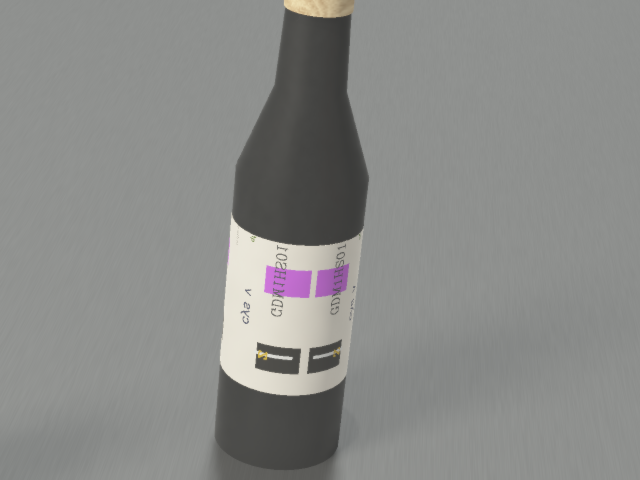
[INFO] the bottle @ [294, 253] camera depth: 72 cm
[INFO] true distance the spot at pixel [103, 271] to the bottle @ [294, 253]: 25 cm
[INFO] range the spot at pixel [361, 422] to the spot at pixel [181, 240]: 22 cm
[INFO] camera depth of the spot at pixel [285, 382]: 74 cm
